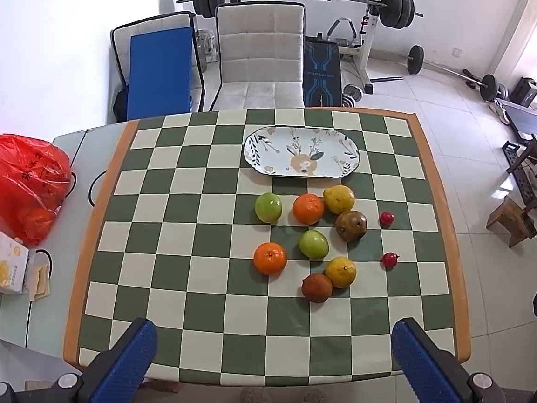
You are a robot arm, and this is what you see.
Input: How long is the bare plate at (302, 151) at its longest point in cm?
Output: roughly 28.5 cm
Input: Is it the fruits at (313, 242) or the bare plate at (302, 151) that's farther from the camera?
Output: the bare plate
Input: Measure how far the checkered table at (197, 293) and the bare plate at (302, 151) are from each other. Report lengths in cm.
Output: roughly 40.9 cm
